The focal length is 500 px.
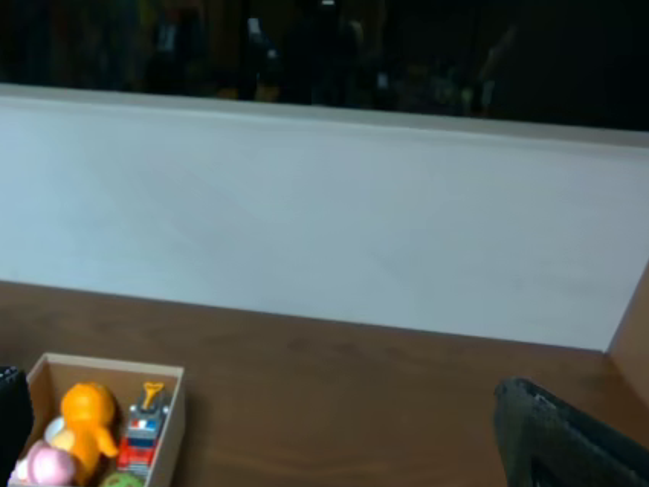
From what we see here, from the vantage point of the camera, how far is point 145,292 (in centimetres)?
91.3

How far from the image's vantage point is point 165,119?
772mm

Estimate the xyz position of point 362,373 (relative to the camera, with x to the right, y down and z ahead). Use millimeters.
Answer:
(58, 208, 815)

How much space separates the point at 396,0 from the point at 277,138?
26.6cm

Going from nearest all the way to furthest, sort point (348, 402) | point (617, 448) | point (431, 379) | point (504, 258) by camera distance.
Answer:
point (617, 448)
point (348, 402)
point (431, 379)
point (504, 258)

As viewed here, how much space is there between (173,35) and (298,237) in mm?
388

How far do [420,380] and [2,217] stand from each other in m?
0.791

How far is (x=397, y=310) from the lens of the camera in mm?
928

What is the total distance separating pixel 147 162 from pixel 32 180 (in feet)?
0.723

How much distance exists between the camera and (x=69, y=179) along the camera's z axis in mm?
814

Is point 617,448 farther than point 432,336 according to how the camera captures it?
No

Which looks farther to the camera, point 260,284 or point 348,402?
point 260,284

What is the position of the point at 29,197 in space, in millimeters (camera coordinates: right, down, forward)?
(-531, -82, 828)

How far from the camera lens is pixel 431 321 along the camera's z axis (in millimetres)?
937

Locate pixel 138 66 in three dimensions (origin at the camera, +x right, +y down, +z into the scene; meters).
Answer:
(-0.303, -0.289, 0.765)

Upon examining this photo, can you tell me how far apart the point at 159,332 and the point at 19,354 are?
22.5 centimetres

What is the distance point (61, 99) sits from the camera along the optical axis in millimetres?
761

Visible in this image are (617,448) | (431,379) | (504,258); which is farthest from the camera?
(504,258)

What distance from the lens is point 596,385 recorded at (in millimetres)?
861

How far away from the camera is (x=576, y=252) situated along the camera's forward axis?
87.4 centimetres

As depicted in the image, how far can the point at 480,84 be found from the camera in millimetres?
786

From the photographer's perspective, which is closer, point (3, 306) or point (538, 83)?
point (538, 83)

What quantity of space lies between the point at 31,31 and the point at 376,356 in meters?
0.784
